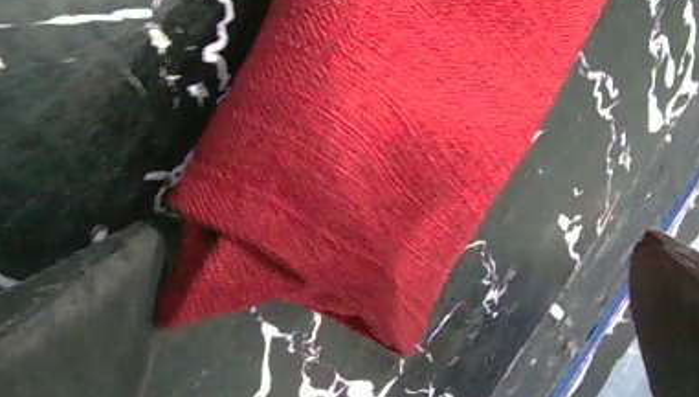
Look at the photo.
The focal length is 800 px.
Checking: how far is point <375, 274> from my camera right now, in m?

0.146 m, roughly.

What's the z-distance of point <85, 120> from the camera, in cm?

It's roughly 13.7 cm from the lens.

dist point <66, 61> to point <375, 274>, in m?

My estimate is 0.064 m.

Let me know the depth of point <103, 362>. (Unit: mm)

Somewhere near 124 mm.

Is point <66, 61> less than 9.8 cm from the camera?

no

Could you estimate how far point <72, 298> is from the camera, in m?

Its depth is about 0.112 m.

